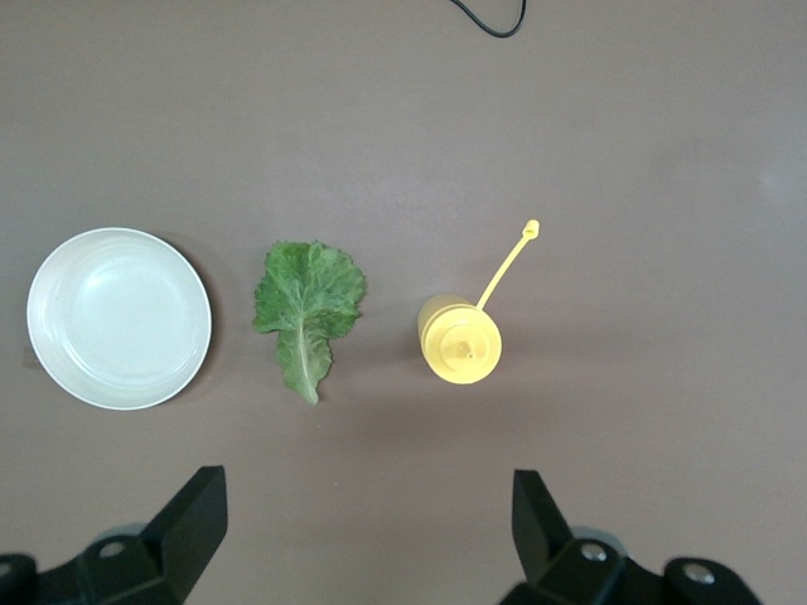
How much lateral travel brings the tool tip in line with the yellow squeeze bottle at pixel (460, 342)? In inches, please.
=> 2.2 in right or so.
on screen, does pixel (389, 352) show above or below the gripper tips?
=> In the image, pixel (389, 352) is above the gripper tips.
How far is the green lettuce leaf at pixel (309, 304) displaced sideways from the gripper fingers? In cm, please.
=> Should be 9.1 cm left.
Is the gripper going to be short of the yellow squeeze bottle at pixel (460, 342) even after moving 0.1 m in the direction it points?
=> yes
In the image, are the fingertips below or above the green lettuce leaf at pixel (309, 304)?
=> The fingertips appear below the green lettuce leaf at pixel (309, 304) in the image.
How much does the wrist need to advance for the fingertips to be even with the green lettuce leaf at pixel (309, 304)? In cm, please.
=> 37.1 cm in the pointing direction.
